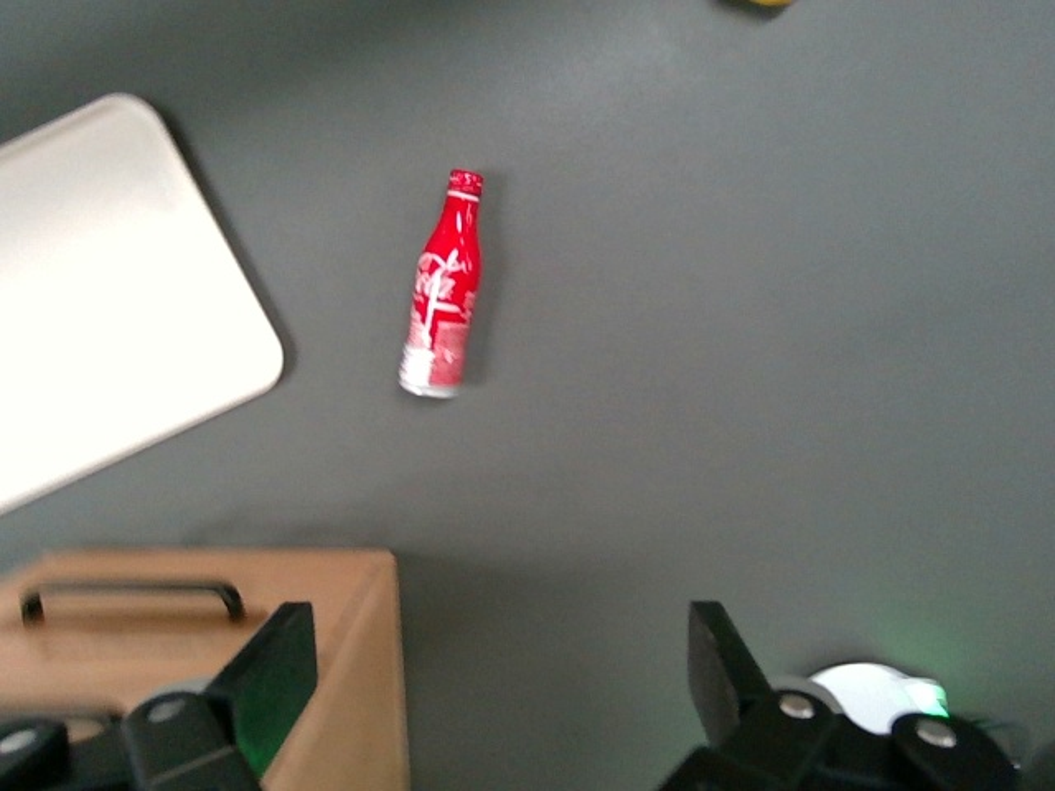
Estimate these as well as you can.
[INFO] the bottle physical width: 47 mm
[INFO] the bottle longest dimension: 184 mm
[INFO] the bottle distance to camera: 504 mm
